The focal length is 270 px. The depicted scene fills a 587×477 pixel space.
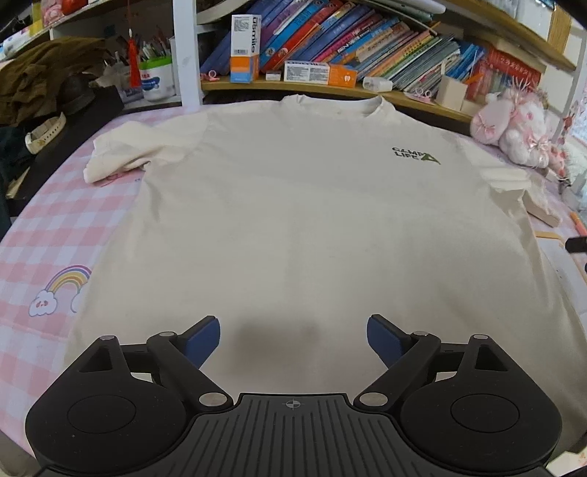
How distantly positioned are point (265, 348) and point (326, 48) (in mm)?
565

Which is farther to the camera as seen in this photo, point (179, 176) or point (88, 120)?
point (88, 120)

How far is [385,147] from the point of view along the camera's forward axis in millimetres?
373

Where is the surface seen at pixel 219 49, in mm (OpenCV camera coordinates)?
(-158, -430, 447)

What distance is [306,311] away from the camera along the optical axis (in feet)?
0.631

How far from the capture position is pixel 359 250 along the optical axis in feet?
0.768

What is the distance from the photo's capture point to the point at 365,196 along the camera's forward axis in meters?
0.287

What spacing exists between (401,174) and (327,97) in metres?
0.278

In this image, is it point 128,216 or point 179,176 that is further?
point 179,176

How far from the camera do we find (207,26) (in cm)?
39.2

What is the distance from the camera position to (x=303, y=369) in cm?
16.4

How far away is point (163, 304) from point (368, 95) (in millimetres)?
515

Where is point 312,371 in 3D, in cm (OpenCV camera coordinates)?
(1.2, 7.5, 16.3)

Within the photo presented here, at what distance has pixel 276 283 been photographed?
0.207 meters

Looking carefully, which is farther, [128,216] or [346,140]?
[346,140]

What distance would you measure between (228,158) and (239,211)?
0.352 ft

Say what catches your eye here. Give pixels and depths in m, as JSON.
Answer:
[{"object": "T-shirt", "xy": [293, 220], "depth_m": 0.254}]

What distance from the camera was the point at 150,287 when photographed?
195 millimetres
